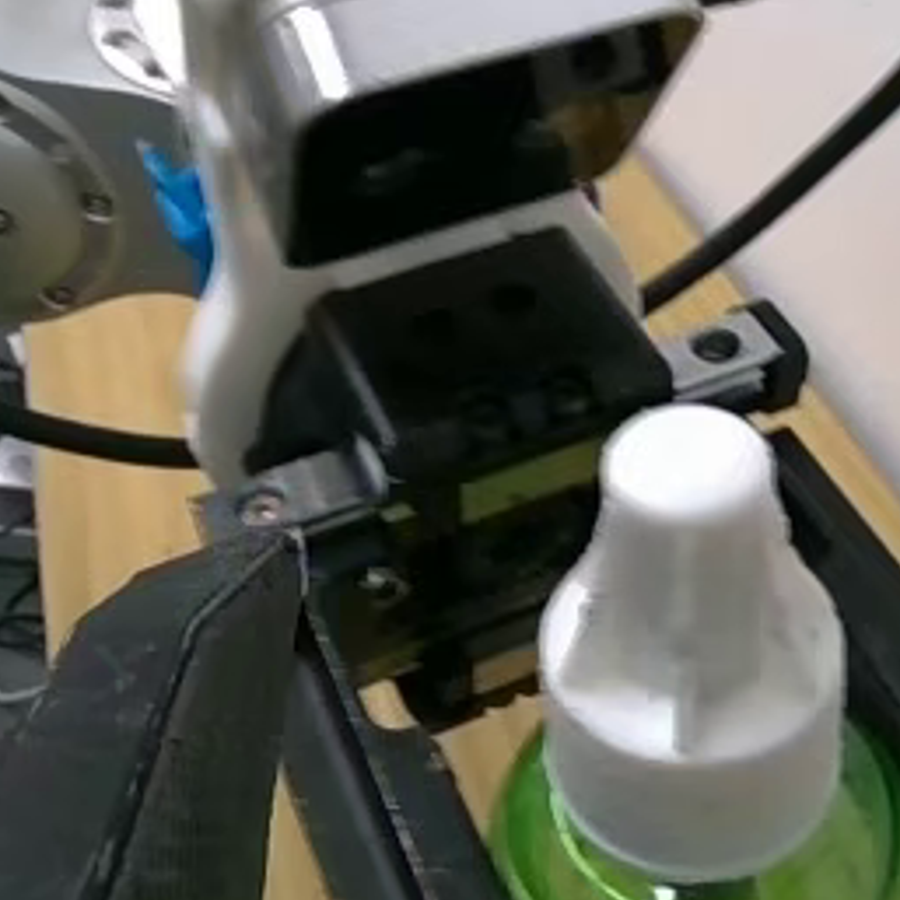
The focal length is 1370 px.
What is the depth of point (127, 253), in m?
0.232
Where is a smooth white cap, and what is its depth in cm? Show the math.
Position in the image: (695, 653)
Edge pixels: (541, 644), (842, 644)
Span in pixels = 842 - 541 = 301 px
Actual span ≈ 2.6 cm
Depth = focal length * actual span / span in pixels = 1370 * 2.6 / 301 = 11.8 cm
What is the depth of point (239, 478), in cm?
18.5
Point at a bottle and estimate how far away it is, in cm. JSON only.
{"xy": [702, 838], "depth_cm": 11.9}
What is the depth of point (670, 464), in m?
0.105
